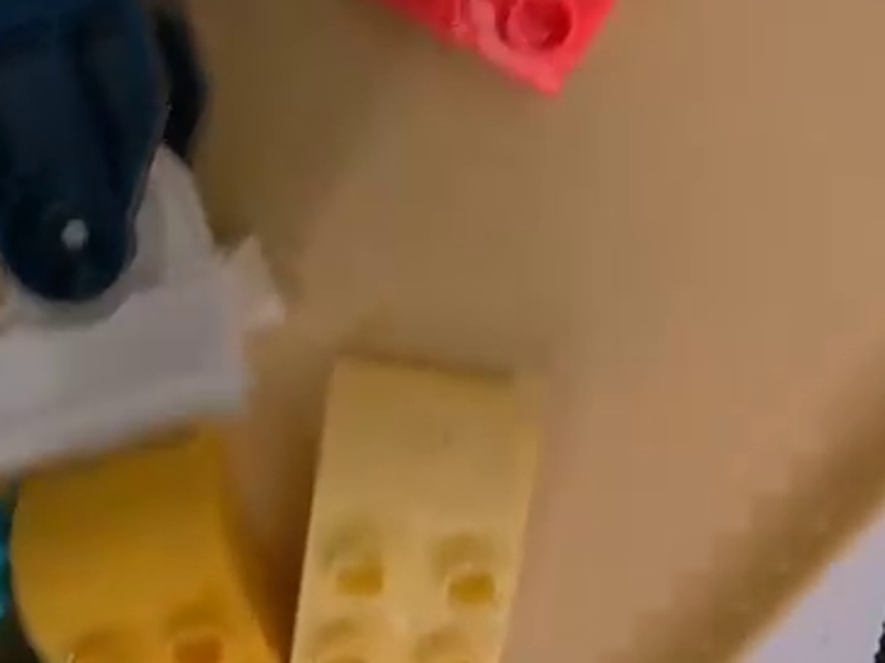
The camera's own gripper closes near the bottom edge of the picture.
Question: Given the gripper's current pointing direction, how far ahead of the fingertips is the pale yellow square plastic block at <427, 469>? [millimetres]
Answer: 45

